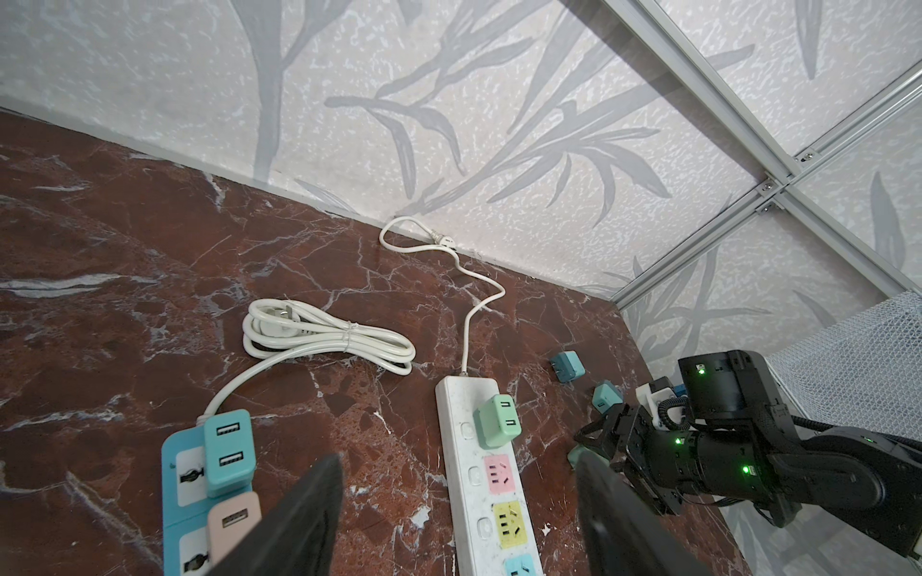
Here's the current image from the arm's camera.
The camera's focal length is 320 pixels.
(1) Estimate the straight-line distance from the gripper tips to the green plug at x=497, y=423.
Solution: ~258 millimeters.
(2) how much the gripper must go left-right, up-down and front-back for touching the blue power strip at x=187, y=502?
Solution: 181 millimeters left, 131 millimeters down and 74 millimeters forward.
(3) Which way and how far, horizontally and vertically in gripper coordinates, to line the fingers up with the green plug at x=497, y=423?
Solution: 43 millimeters right and 181 millimeters down.
